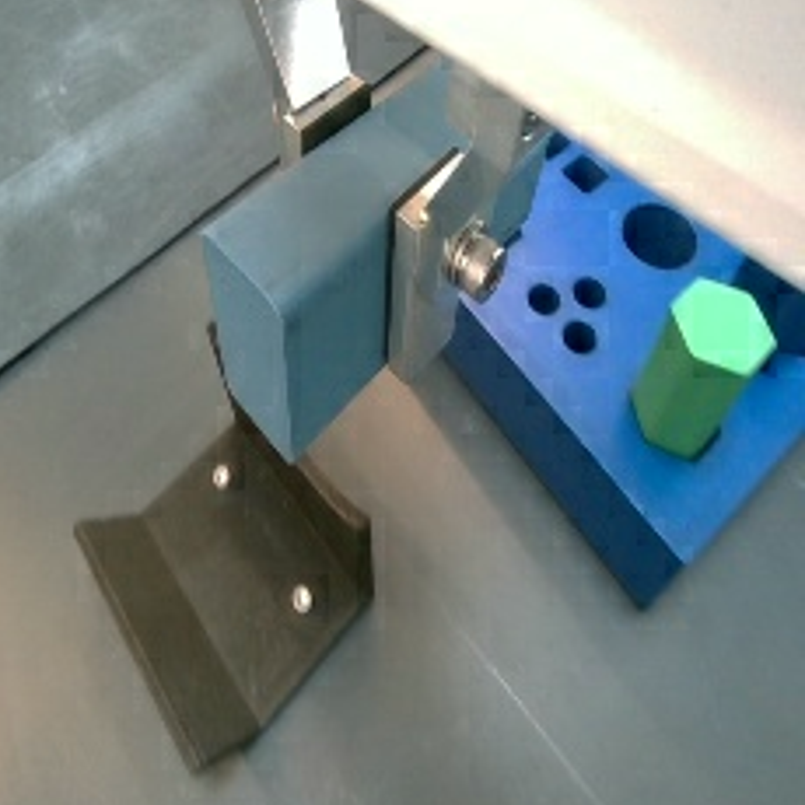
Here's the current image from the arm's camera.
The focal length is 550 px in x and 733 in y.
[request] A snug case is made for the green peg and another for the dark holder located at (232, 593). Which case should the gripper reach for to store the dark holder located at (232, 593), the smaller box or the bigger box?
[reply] The bigger box.
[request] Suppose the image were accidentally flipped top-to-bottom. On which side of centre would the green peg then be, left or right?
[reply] Right.
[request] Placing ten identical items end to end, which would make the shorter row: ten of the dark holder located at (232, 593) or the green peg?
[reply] The green peg.
